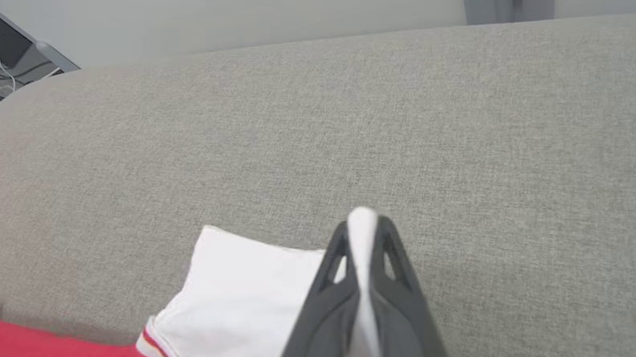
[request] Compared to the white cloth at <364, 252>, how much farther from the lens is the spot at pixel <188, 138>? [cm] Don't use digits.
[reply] twenty-four centimetres
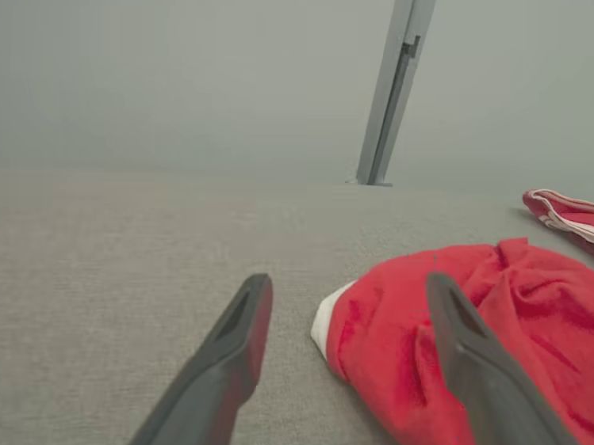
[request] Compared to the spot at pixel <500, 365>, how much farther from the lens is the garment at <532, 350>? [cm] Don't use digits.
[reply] nine centimetres
